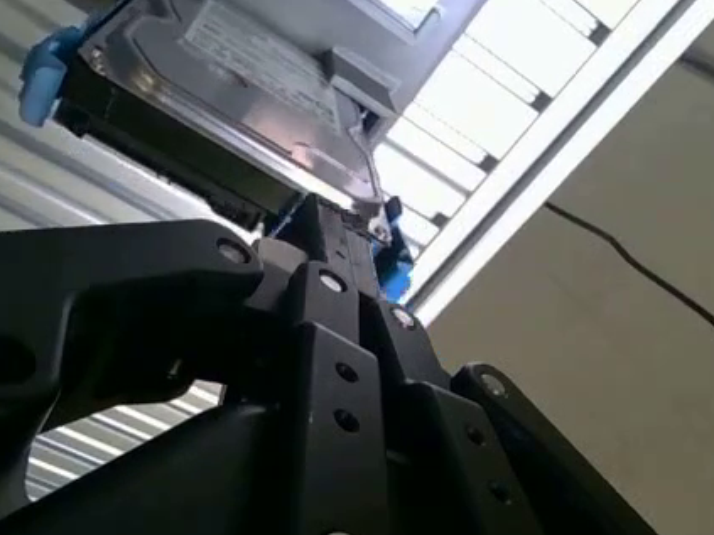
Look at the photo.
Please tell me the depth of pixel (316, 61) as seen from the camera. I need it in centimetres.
30.1 centimetres
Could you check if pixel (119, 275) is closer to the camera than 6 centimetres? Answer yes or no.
No
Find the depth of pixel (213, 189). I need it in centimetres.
17.9 centimetres
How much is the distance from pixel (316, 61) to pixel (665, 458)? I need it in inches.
60.9 inches
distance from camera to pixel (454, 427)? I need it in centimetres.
9.5 centimetres
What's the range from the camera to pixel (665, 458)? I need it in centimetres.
156.8 centimetres
